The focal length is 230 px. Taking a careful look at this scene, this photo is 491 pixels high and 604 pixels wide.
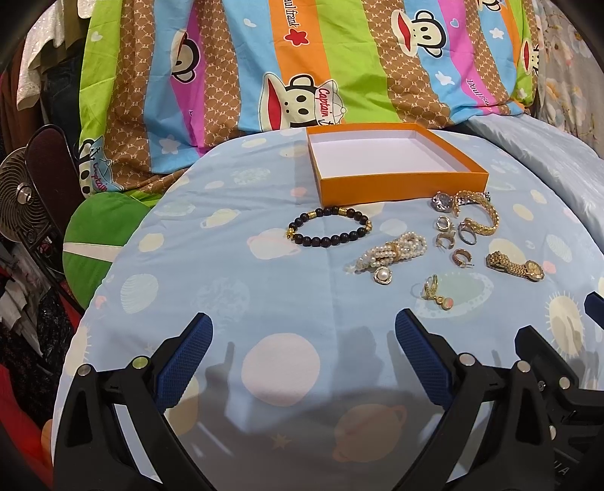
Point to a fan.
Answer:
(23, 200)

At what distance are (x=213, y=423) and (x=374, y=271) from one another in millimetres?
150

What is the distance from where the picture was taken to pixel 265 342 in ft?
0.45

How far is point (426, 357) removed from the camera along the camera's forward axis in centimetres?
7.6

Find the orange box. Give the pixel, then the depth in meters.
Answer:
(396,181), 0.206 meters

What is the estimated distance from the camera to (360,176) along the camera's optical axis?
203mm

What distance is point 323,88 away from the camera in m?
0.49

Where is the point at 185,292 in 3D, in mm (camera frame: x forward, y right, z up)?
(172, -96, -38)

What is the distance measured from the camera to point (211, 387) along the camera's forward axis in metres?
0.12

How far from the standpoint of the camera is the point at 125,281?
18.7 cm

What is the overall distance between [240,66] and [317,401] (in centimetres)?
68.5

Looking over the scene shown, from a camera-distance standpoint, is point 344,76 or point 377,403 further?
point 344,76

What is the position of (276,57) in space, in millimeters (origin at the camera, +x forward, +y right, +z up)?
(442, -64, 473)

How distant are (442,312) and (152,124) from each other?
66.4 centimetres

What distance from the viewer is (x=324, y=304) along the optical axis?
0.497ft

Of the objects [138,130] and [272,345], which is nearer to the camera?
[272,345]

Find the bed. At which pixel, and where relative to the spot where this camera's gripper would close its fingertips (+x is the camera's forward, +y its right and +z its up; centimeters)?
(234, 302), offset (3.0, -4.9, -0.7)

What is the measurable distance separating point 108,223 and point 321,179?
0.45m

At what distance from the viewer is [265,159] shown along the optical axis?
34.4cm

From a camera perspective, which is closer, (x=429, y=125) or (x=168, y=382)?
(x=168, y=382)
